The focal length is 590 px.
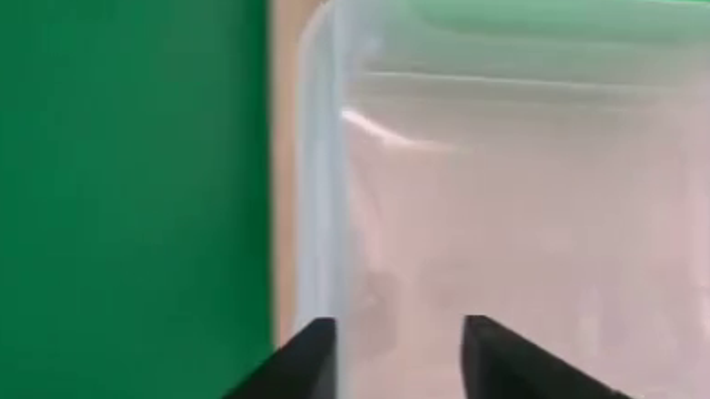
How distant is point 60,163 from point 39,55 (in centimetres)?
6.3

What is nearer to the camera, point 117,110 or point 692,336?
point 692,336

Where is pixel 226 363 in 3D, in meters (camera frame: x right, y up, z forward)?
(-0.076, -0.097, 0.343)

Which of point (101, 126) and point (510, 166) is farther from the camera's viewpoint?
point (101, 126)

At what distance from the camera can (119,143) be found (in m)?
0.342

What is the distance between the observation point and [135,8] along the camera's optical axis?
353 millimetres

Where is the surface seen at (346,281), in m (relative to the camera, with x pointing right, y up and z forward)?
(-0.002, -0.021, 0.147)

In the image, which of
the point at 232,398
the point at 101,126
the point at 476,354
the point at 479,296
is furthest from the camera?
the point at 101,126

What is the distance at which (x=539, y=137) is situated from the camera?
0.539 feet

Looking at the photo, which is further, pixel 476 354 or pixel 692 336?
pixel 692 336

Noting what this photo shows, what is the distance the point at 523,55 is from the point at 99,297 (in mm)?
273

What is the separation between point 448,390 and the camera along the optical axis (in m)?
0.153

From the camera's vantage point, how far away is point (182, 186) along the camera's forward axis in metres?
0.349

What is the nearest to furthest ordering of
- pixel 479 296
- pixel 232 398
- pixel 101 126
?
pixel 232 398 < pixel 479 296 < pixel 101 126

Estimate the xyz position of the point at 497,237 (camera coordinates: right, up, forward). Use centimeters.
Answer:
(3.8, -1.0, 16.0)

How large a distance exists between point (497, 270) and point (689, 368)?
6.9cm

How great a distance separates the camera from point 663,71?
171 millimetres

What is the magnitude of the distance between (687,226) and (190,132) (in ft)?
0.883

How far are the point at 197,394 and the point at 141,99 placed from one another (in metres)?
0.176

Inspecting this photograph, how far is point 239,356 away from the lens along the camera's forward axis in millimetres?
345

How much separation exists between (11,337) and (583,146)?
0.308m

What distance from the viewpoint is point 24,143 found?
329mm

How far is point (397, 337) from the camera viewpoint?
0.152 meters
